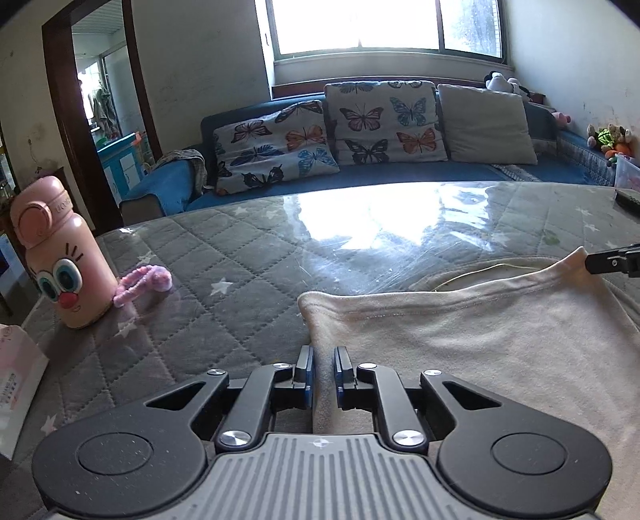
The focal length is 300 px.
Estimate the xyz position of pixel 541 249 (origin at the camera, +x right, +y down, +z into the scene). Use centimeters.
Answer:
(23.1, -3.3, 25.0)

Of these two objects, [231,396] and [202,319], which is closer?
[231,396]

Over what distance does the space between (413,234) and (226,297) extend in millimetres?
192

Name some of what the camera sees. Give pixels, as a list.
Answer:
- pink-and-white carton (17, 384)
- pink bottle (60, 255)

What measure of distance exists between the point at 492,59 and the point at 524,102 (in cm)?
96.5

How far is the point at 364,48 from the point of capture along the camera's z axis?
1.86 metres

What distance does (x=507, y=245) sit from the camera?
261 mm

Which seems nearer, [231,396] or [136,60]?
[231,396]

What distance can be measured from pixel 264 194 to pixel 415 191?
3.269 feet

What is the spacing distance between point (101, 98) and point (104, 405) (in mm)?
4068

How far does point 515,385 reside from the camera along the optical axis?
0.15 metres

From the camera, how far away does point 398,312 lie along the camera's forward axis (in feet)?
0.67

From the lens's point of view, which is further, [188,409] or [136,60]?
[136,60]

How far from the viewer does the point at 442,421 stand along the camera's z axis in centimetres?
7.0

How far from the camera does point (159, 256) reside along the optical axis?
0.32 metres

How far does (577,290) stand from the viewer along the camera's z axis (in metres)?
0.20

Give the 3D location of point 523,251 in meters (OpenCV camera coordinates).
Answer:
(0.205, -0.030, 0.252)

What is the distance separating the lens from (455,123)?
4.570 feet
